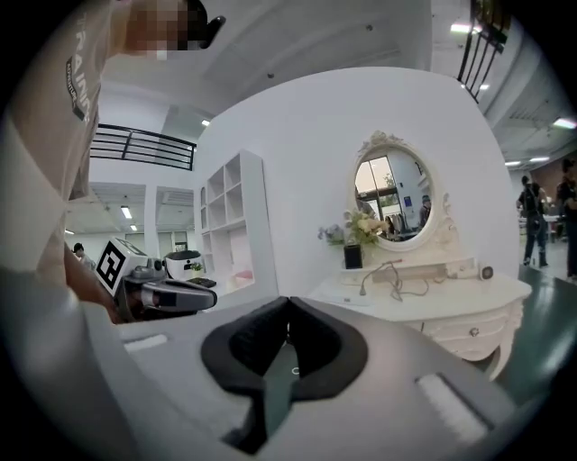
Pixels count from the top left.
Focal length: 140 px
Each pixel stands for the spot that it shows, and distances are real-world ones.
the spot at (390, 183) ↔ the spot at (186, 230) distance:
4.80 m.
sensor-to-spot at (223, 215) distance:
1.51 m.
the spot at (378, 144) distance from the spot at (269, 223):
1.04 m.
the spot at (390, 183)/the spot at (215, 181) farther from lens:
The spot at (215, 181).
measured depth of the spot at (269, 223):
1.25 m.
